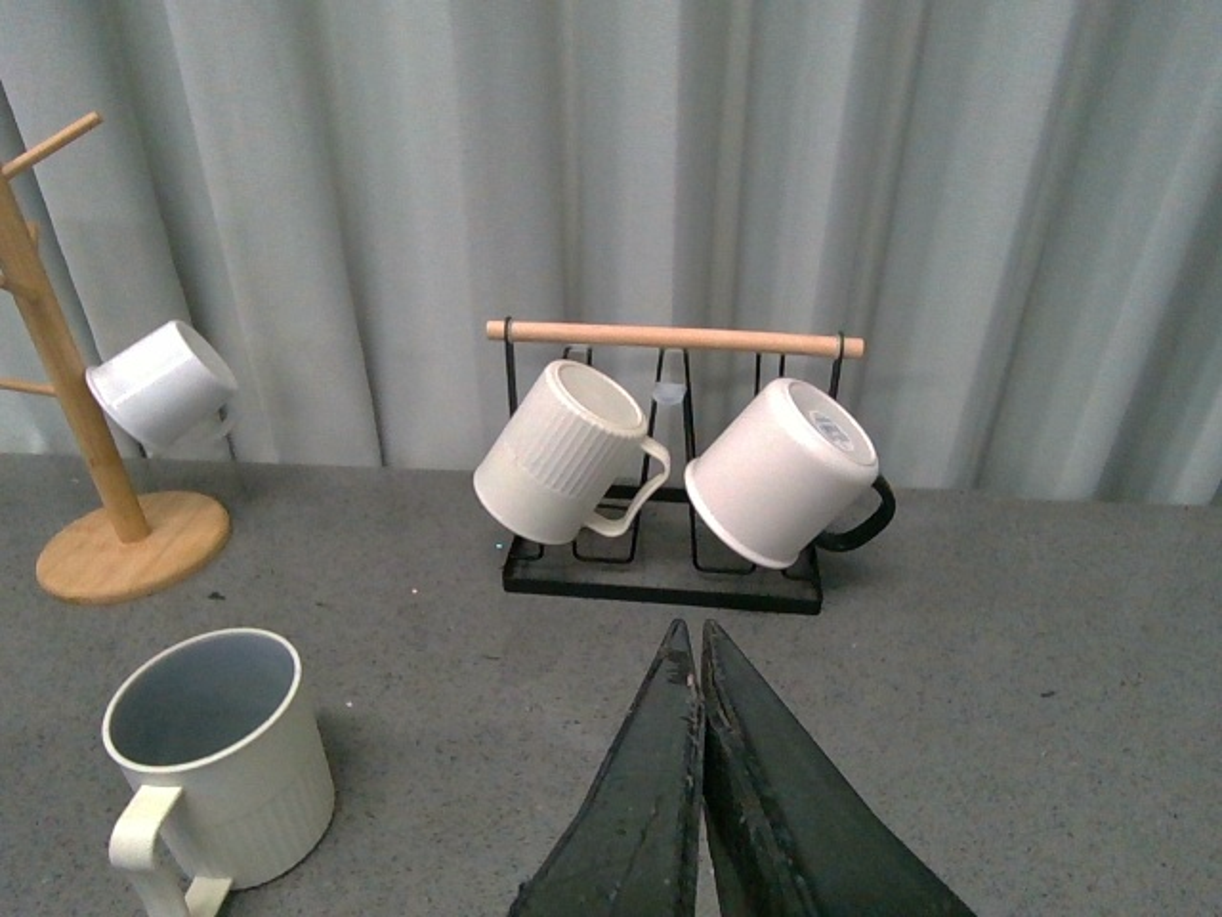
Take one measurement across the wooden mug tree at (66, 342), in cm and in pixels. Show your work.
Physical span ≈ 28.6 cm
Endpoints: (8, 162), (148, 593)
Span in pixels = √((148 - 8)² + (593 - 162)²) = 453 px
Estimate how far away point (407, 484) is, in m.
0.670
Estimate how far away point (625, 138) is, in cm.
55.1
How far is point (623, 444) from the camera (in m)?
0.469
